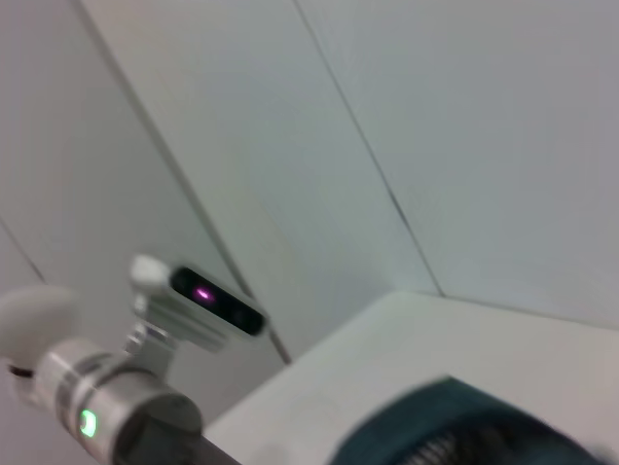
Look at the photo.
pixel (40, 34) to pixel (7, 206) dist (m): 0.37
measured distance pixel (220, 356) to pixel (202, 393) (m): 0.10
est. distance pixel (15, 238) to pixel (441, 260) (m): 1.00
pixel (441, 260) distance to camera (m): 0.76
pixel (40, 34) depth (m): 1.33
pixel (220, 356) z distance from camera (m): 1.55
